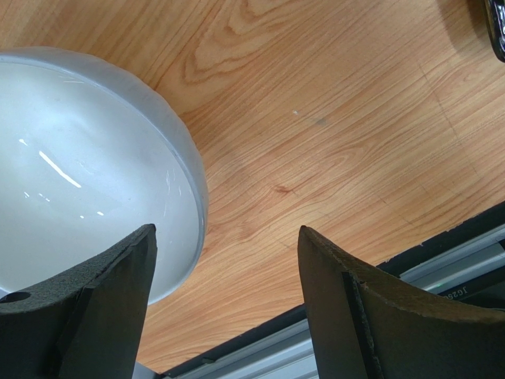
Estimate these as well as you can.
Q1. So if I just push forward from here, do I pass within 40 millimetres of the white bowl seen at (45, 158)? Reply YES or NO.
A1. NO

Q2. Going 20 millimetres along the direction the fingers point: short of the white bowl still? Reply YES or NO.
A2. YES

